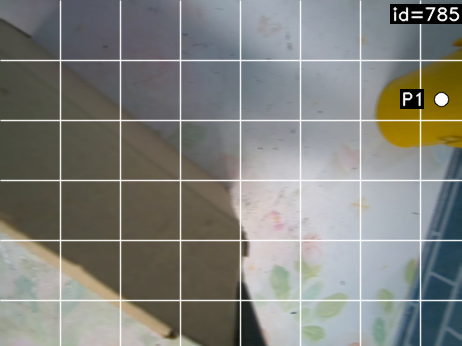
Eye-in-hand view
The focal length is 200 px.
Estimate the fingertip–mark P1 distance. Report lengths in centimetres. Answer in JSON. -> {"answer_cm": 27.1}
